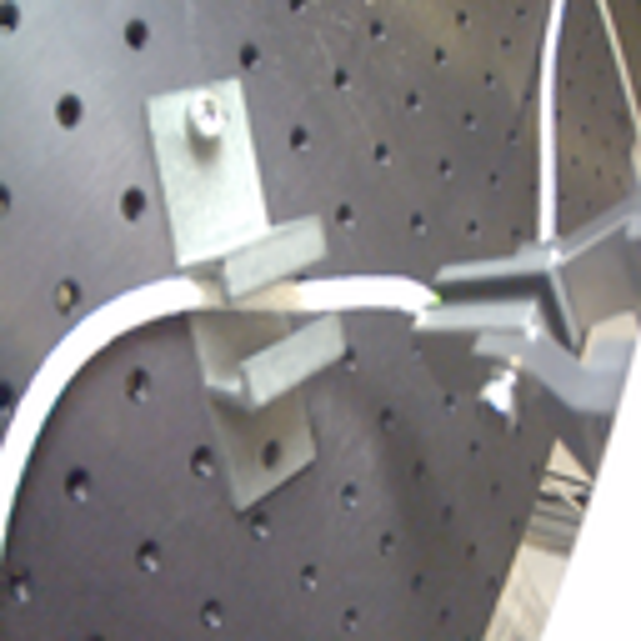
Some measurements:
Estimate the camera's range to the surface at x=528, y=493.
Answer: Close to 25.2 cm.
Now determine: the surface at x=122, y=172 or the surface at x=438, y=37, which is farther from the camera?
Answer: That's the surface at x=438, y=37.
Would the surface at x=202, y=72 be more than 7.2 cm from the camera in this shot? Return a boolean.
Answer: true
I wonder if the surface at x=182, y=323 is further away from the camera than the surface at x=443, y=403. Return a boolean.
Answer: false
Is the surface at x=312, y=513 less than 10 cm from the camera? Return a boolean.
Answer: false
